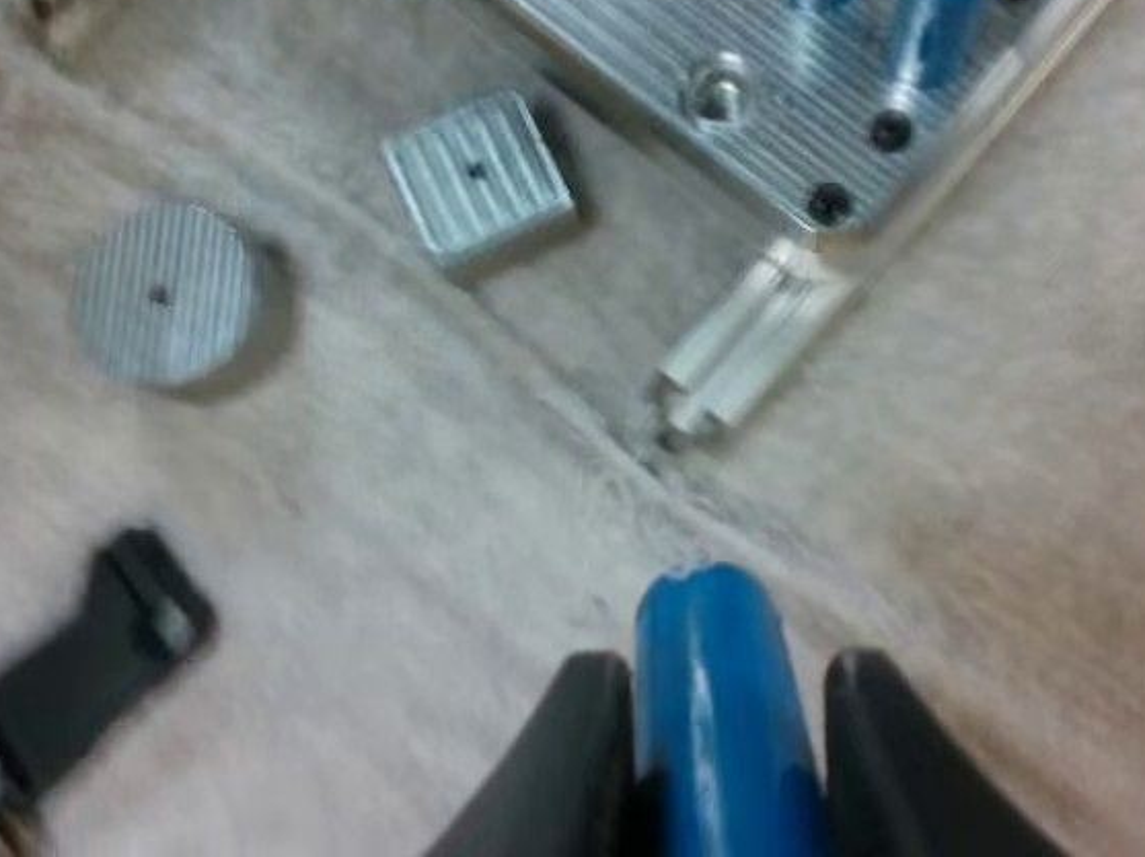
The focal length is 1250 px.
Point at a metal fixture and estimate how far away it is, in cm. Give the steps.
Pixel: (486, 194)
Endpoints: (446, 116), (515, 254)
Size in pixels = sqrt((515 - 446)**2 + (254 - 116)**2) = 154 px
True size ~ 4.0 cm
Distance = focal length * true size / size in pixels = 1250 * 4.0 / 154 = 32.5 cm
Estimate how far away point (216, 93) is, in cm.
36.6
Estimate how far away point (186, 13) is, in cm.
37.1
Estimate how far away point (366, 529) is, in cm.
34.0
